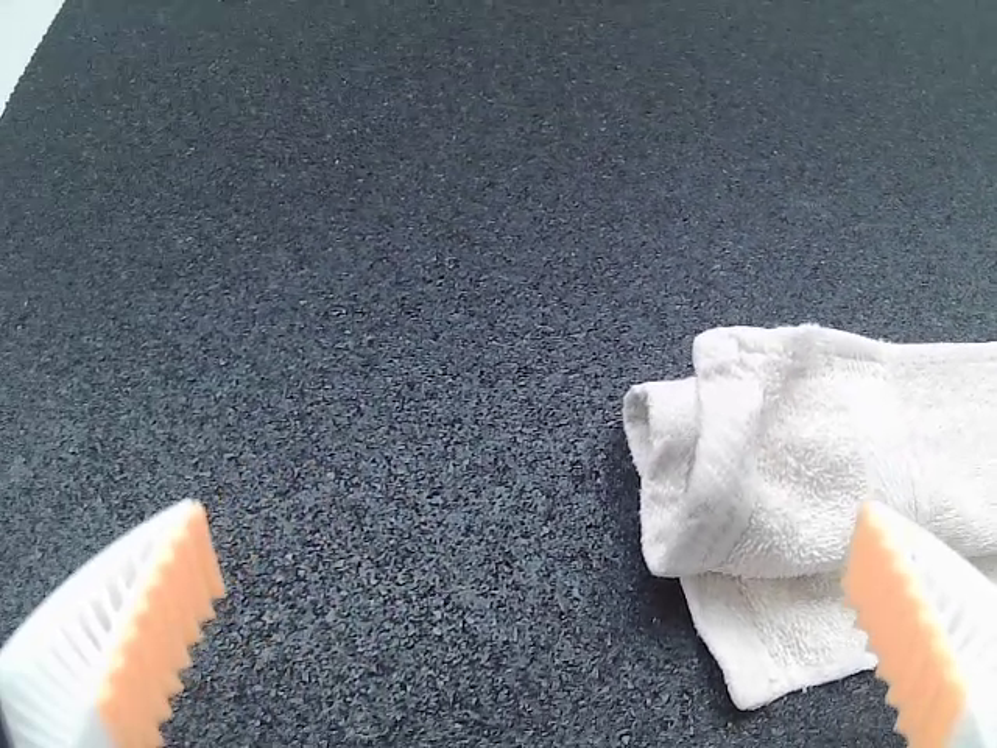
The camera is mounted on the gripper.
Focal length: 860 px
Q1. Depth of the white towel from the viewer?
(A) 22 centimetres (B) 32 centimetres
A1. (A) 22 centimetres

